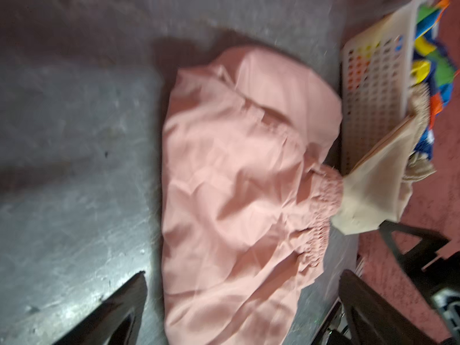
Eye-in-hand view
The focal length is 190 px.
alignment offset from the gripper axis to the white basket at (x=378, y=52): 207 millimetres right, then 107 millimetres up
hand lateral shift for the pink fabric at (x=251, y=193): 11 millimetres right
the pink fabric distance from viewpoint: 197 millimetres
fingertip plane to the white basket: 270 millimetres
